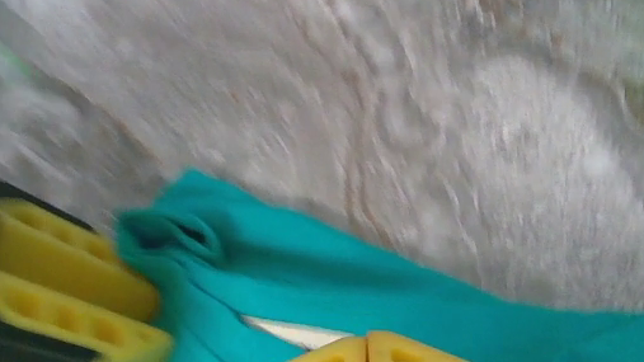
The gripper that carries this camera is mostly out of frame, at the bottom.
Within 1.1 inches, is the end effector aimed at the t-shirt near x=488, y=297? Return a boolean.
False
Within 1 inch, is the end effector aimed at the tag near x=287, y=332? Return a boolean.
False
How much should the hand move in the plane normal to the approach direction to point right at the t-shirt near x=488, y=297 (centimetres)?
Right by 4.2 centimetres; down by 3.7 centimetres.
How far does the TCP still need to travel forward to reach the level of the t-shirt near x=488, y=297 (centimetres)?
6.3 centimetres.
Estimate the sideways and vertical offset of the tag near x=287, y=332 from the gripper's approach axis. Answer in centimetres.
Left by 2.5 centimetres; down by 4.5 centimetres.
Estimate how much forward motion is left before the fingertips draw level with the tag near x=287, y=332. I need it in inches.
2.2 inches.
